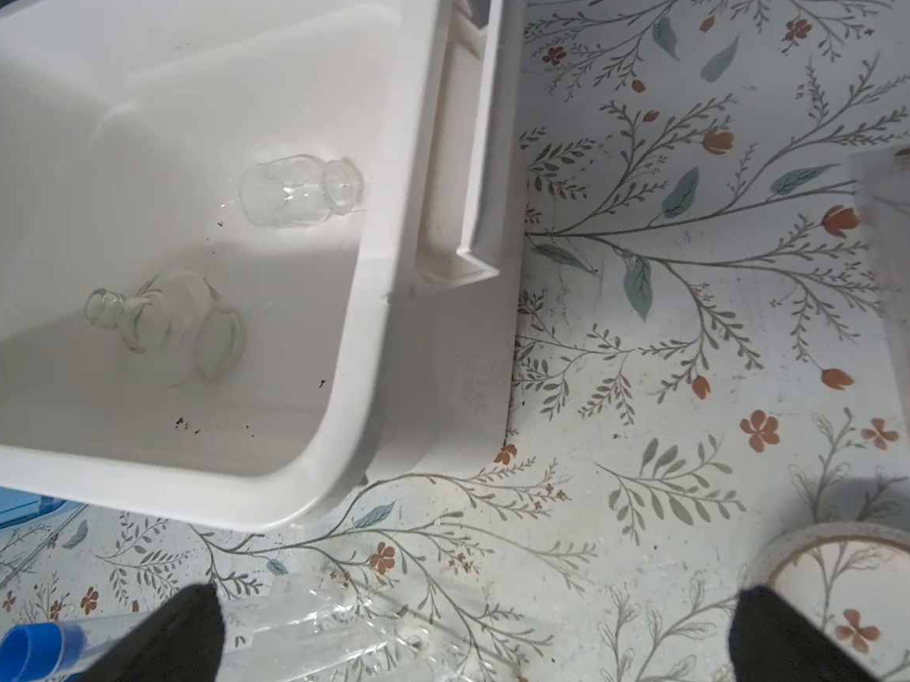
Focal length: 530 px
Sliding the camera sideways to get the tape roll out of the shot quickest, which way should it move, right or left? left
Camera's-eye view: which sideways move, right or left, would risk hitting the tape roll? right
